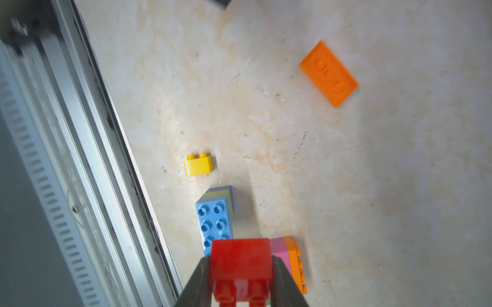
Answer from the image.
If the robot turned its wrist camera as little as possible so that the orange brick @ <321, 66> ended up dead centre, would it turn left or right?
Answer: Right
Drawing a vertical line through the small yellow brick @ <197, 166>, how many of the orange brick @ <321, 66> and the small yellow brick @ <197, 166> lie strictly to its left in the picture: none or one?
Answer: None
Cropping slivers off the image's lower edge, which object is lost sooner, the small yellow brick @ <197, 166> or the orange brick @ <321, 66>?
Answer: The small yellow brick
